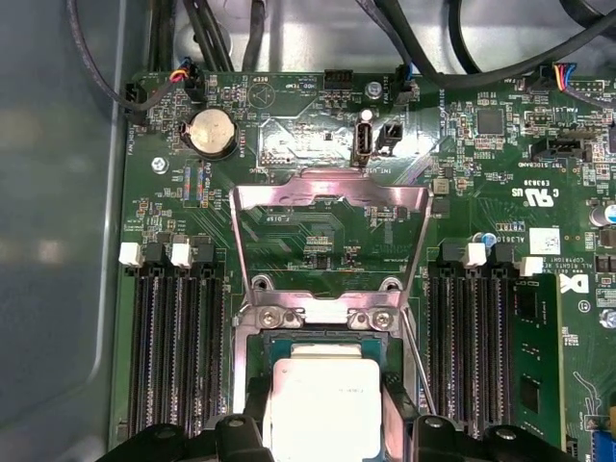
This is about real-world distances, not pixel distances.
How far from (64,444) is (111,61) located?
151mm

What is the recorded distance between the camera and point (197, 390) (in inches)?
6.24

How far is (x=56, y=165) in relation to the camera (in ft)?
0.417

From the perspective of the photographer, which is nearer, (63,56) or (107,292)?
(63,56)

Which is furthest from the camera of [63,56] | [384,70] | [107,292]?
[384,70]

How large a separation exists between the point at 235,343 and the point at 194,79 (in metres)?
0.111

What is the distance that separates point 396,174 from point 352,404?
0.097 metres

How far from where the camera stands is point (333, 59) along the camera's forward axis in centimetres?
18.7

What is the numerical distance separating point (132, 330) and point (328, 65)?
0.498 ft

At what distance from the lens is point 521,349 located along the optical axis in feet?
0.486

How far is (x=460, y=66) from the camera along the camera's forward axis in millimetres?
183

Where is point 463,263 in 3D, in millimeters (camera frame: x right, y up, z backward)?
(62, -11, -150)

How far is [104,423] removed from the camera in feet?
0.516

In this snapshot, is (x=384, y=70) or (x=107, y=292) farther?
(x=384, y=70)

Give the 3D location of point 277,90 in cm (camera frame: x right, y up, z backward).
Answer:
(-1.3, 6.5, -17.1)

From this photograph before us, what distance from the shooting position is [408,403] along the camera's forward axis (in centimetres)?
12.9

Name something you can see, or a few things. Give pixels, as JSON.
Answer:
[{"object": "cpu cover", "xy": [332, 192]}]

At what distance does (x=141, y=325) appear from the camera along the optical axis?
161 mm
